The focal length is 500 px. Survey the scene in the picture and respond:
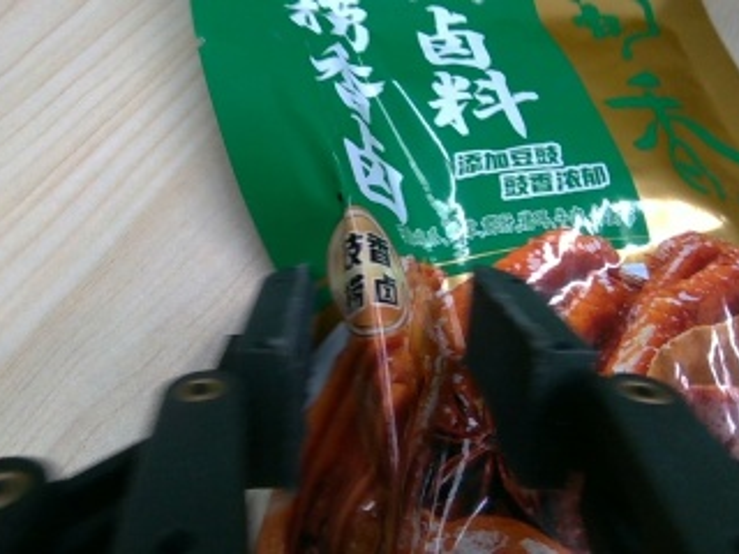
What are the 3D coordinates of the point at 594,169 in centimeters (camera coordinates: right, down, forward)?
(5.3, -2.5, 12.0)

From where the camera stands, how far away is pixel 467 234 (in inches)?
4.47

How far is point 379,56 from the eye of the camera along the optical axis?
5.26 inches

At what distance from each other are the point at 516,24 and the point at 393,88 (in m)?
0.05

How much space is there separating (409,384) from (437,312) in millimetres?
15

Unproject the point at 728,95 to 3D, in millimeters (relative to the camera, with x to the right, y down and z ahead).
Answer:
(101, -51, 145)

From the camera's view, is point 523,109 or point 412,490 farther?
point 523,109

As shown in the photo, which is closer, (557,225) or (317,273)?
(317,273)

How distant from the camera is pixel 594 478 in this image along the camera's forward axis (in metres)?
0.07

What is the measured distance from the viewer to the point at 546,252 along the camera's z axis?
0.11m

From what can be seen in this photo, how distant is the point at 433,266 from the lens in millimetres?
110

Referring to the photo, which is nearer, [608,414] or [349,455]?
[608,414]

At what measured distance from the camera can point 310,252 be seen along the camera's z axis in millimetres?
98

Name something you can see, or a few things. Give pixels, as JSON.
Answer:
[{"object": "shiny film", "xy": [382, 347]}]

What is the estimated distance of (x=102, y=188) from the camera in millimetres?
122

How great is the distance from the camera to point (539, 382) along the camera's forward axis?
0.07 m

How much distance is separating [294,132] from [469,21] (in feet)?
0.23

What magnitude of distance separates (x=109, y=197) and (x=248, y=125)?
1.59 inches
